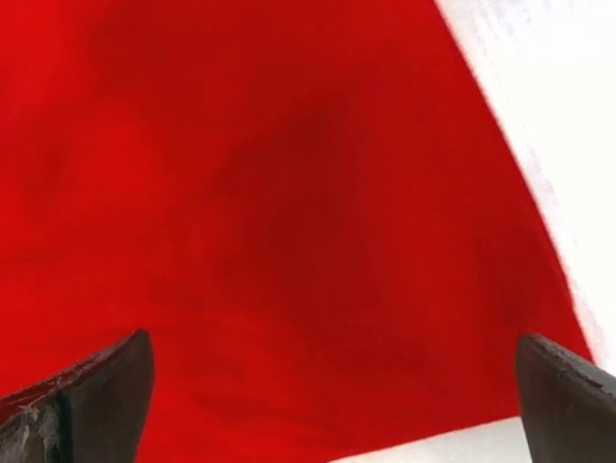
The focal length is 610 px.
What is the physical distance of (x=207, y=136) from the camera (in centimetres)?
16.5

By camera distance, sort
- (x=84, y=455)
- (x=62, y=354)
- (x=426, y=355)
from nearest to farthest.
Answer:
1. (x=84, y=455)
2. (x=426, y=355)
3. (x=62, y=354)

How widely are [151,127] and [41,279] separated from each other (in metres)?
0.06

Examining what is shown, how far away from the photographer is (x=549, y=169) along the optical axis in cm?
15.0

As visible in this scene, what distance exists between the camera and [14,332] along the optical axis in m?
0.19

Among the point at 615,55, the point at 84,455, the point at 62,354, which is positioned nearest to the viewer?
the point at 84,455

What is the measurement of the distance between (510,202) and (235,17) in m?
0.09

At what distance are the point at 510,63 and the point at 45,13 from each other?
0.401ft

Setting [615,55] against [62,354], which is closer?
[615,55]

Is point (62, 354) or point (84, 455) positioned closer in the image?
point (84, 455)

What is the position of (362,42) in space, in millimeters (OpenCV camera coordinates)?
(14, -47, 153)

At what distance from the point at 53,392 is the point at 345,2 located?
0.11 meters

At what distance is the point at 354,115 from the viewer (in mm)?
157

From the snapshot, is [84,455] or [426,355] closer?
[84,455]

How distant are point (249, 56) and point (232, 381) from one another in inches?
3.58

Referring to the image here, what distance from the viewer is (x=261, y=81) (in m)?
0.16

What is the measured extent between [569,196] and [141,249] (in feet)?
0.38

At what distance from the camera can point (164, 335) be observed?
0.586ft

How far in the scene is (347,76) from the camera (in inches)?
6.12

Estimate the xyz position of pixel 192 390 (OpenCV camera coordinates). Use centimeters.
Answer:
(-3.4, 4.8, 18.1)

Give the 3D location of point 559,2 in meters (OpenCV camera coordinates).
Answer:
(0.060, -0.055, 0.143)

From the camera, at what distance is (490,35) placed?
0.483 ft

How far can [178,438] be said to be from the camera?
0.18 m
